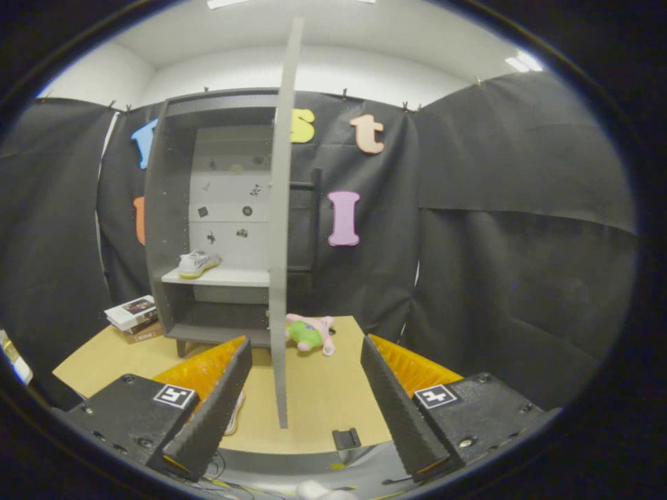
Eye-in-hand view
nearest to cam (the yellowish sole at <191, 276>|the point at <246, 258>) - The yellowish sole at <191, 276>.
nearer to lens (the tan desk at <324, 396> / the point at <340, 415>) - The point at <340, 415>.
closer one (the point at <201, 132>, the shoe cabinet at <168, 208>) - The shoe cabinet at <168, 208>.
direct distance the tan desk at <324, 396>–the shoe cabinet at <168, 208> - 0.797 m.
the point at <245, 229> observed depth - 0.777 m.
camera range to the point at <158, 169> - 0.453 m.
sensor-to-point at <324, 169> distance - 1.021 m.
